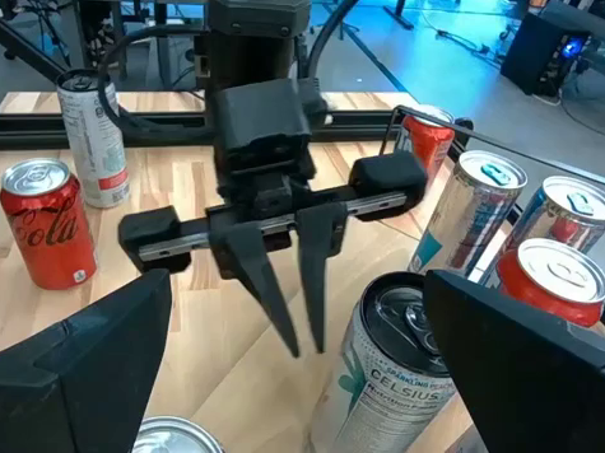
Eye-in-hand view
A person stands across from the camera looking straight at it. To that person, is the silver can at 171,434 on the left or right side of the red can at 40,197?
Answer: Left
Which word, right or left, makes 'the red can at 40,197 is not to the ___ of the gripper' false from the camera's view?
Answer: Left
If a horizontal line sweeps up the photo from its bottom edge, which would it touch first, the red can at 40,197 or the silver can at 171,434?
Answer: The silver can
If the gripper closed right now aiming at the silver can at 171,434, on which side of the silver can at 171,434, from the camera's view, would the gripper close, right or left?
Answer: Right
